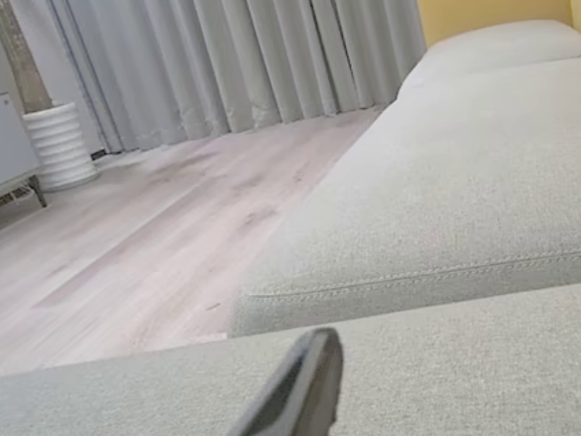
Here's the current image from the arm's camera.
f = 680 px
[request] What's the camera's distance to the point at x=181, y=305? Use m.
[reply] 1.656 metres.
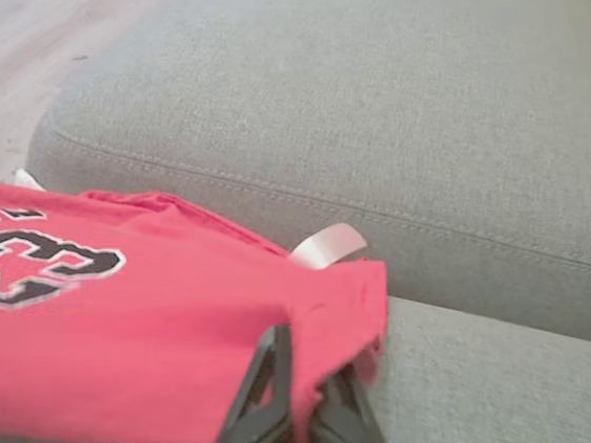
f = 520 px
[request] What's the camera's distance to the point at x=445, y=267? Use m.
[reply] 0.368 metres.
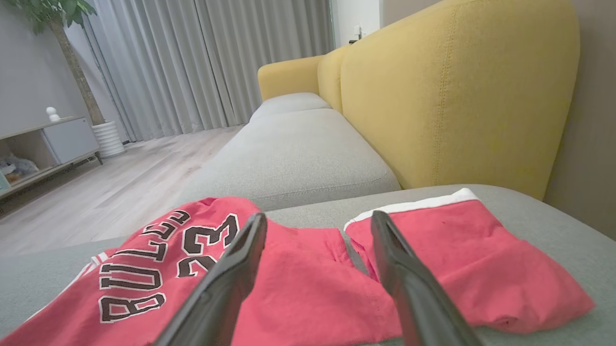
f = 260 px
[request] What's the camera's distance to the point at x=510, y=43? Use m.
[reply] 0.453 metres.
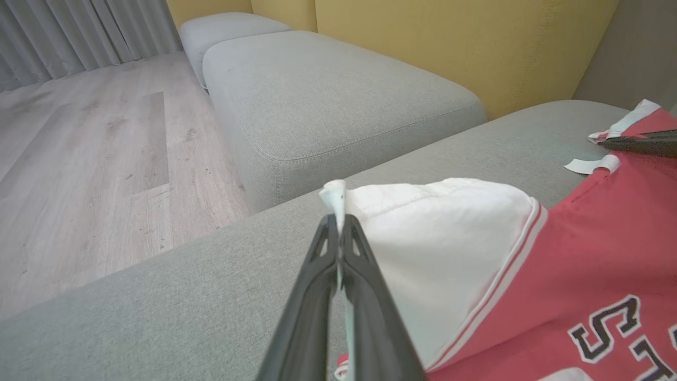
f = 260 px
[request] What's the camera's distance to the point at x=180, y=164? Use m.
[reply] 1.058 metres.
